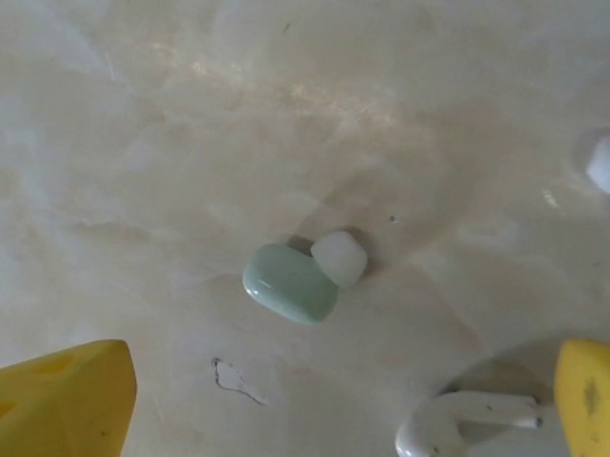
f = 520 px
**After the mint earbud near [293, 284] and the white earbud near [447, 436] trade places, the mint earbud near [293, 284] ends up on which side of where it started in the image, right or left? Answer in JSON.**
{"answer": "right"}

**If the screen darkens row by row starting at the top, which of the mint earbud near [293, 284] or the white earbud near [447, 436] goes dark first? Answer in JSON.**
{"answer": "the mint earbud"}

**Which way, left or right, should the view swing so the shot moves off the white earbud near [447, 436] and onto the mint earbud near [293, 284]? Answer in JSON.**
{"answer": "left"}

